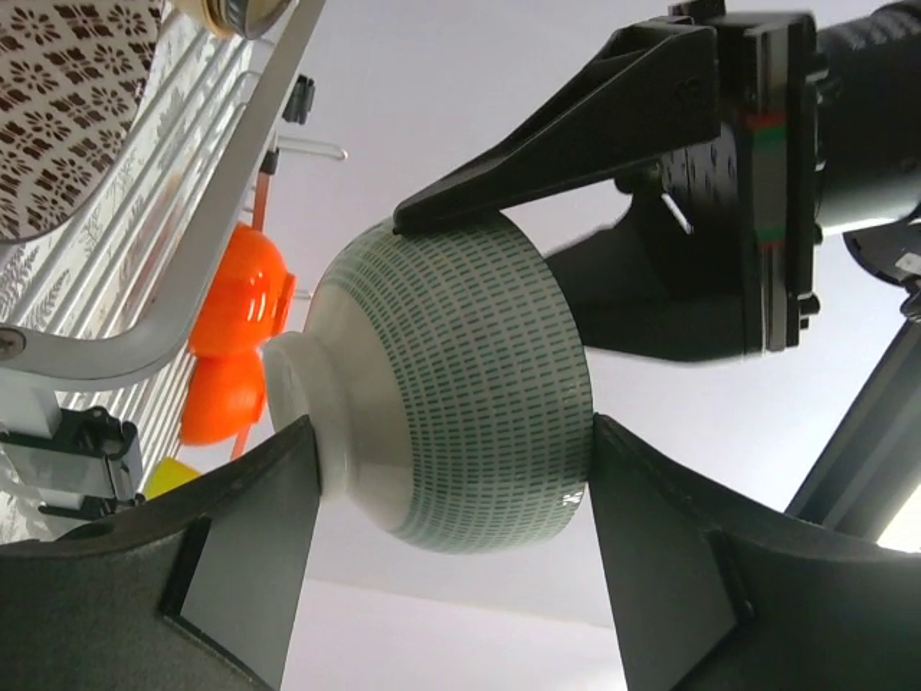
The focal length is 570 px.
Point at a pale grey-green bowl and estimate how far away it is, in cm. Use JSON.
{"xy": [436, 370], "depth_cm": 13.0}
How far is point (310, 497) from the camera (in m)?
0.13
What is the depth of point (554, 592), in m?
0.95
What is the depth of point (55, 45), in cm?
15.0
